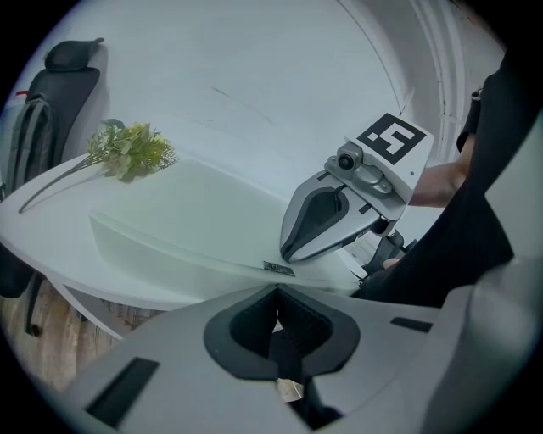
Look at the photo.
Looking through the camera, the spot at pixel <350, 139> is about 11.3 centimetres away.
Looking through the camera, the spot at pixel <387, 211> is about 10.0 centimetres away.
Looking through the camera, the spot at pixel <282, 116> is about 54.5 centimetres away.
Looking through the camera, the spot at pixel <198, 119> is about 42.3 centimetres away.
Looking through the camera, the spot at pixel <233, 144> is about 54.9 centimetres away.
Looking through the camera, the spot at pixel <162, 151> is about 22.1 centimetres away.
